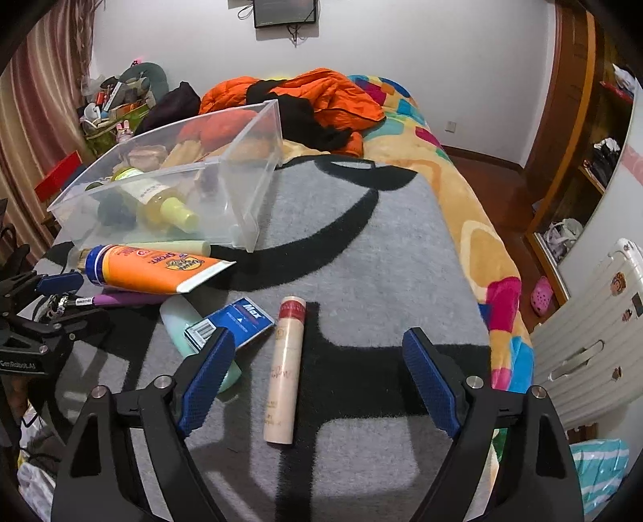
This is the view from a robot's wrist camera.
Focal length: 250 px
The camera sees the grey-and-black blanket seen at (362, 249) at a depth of 17.5 centimetres.
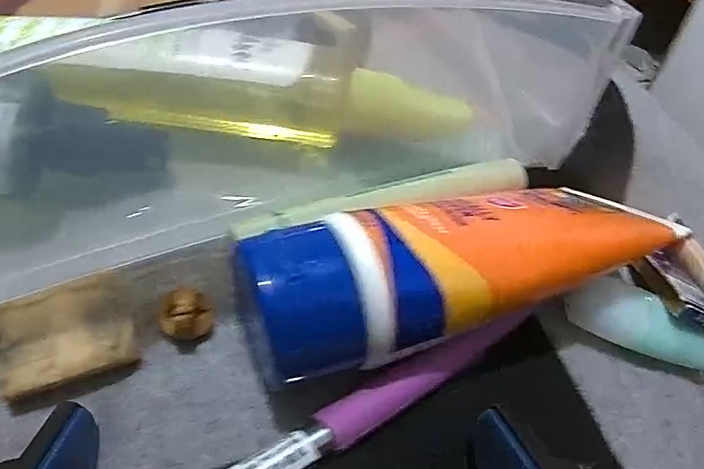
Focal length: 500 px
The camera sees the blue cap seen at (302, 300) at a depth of 10.0 centimetres.
